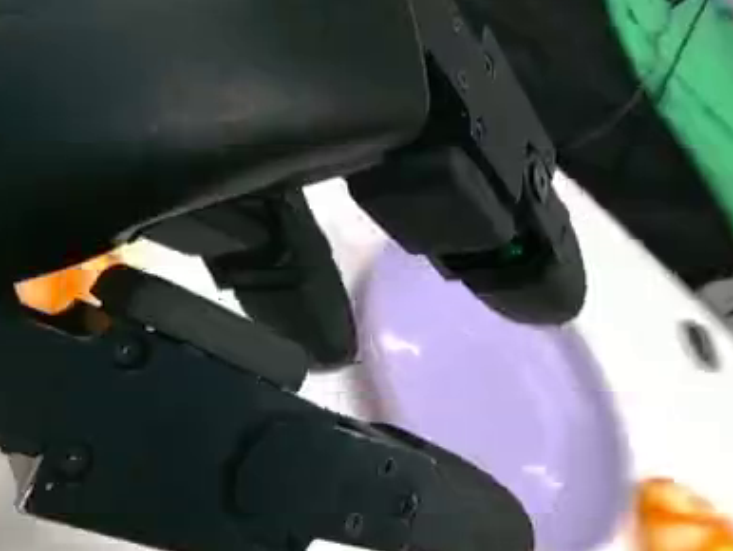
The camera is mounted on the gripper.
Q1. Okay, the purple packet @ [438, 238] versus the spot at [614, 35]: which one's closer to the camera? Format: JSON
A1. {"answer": null}

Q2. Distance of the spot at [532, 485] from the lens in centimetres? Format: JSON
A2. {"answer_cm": 39.8}

